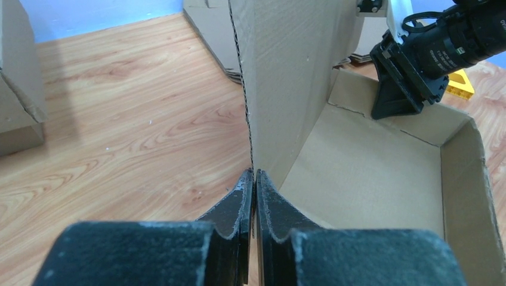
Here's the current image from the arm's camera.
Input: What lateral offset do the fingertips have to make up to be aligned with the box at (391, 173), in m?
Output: 0.169 meters to the right
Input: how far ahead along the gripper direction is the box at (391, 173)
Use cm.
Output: around 9.6 centimeters
